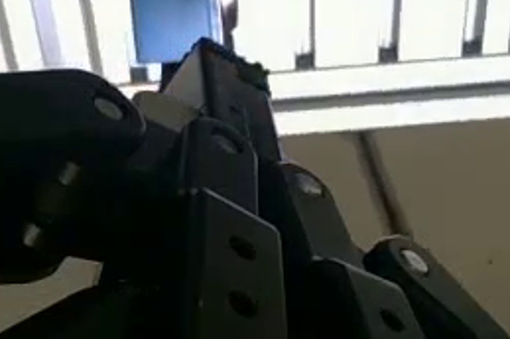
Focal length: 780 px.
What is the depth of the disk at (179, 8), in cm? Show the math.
True span ≈ 2.0 cm
Edges: (132, 12), (216, 5)
Span in pixels = √((216 − 132)² + (12 − 5)²) = 84 px
Distance = focal length × true span / span in pixels = 780 × 2.0 / 84 = 18.6 cm
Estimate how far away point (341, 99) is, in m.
0.38
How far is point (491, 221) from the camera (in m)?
1.45
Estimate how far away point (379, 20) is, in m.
0.36
